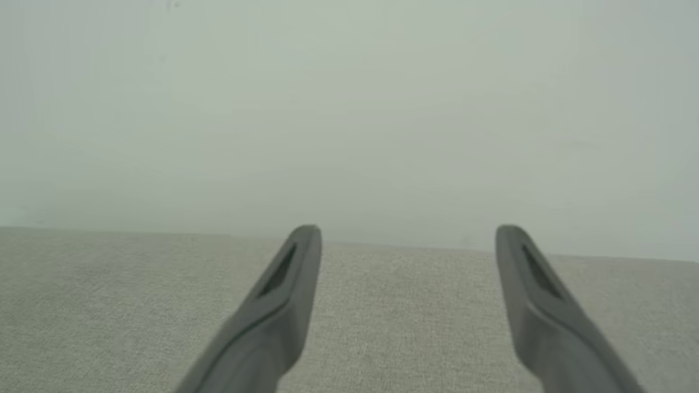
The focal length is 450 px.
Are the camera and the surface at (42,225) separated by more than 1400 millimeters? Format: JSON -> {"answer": false}
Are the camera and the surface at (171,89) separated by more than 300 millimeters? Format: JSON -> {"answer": true}
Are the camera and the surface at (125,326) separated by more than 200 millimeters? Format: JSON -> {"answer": true}
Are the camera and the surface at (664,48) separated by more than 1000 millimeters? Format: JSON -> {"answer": false}
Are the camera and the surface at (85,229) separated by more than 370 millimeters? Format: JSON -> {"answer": true}
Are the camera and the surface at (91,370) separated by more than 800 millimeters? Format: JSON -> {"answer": false}
